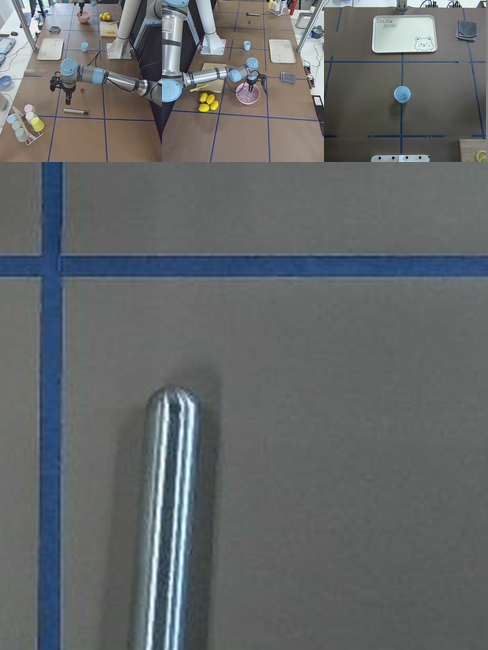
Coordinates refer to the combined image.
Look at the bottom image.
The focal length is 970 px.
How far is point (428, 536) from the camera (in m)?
0.43
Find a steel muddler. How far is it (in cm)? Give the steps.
Pixel: (162, 611)
Edge pixels: (134, 603), (190, 607)
Apparent size = √((190 - 134)² + (607 - 603)²) = 56 px
Physical size ≈ 2.4 cm
Distance = focal length · physical size / apparent size = 970 · 2.4 / 56 = 41.6 cm
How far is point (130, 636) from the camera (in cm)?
42.0
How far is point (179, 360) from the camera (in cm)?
43.7
